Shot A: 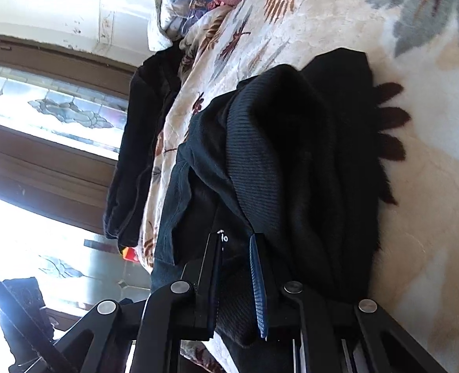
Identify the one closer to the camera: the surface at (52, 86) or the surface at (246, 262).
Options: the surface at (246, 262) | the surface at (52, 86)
the surface at (246, 262)
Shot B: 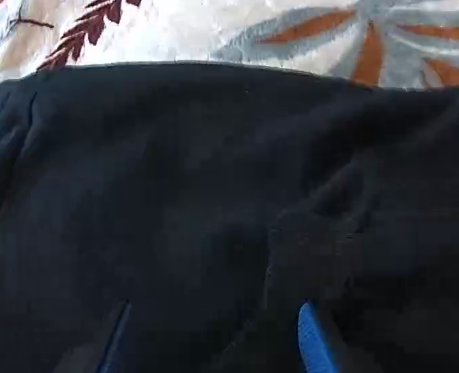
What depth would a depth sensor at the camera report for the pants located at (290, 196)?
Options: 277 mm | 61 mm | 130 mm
130 mm
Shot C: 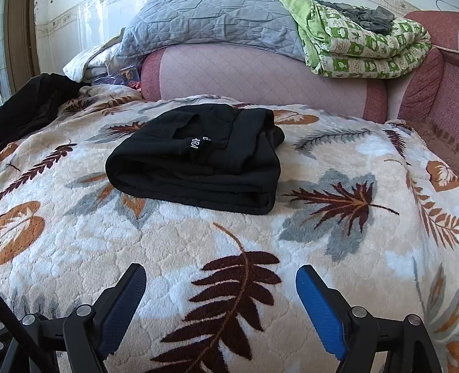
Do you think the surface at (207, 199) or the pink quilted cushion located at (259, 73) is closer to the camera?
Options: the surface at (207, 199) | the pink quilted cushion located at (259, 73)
the surface at (207, 199)
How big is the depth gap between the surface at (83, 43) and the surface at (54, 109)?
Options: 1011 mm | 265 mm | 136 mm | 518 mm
265 mm
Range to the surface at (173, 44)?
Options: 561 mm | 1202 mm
561 mm
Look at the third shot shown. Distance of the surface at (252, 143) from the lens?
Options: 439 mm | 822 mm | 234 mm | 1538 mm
234 mm
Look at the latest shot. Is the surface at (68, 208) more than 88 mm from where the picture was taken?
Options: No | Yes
Yes
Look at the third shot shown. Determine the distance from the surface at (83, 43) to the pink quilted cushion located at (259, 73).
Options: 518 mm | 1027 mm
1027 mm
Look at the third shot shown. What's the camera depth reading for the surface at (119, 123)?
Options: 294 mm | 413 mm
413 mm
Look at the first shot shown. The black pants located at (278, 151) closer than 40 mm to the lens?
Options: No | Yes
No
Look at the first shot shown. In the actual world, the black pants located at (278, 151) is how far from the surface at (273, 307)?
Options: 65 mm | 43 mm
65 mm
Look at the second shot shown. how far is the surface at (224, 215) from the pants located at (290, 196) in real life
23 mm
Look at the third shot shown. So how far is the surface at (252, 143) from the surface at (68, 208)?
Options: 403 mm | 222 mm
222 mm
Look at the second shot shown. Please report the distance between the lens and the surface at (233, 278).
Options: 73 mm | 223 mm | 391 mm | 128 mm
128 mm
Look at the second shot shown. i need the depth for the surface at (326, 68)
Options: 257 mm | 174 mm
174 mm
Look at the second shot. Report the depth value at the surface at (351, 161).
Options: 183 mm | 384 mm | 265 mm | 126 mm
126 mm
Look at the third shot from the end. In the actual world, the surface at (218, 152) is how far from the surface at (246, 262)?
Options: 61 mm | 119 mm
61 mm
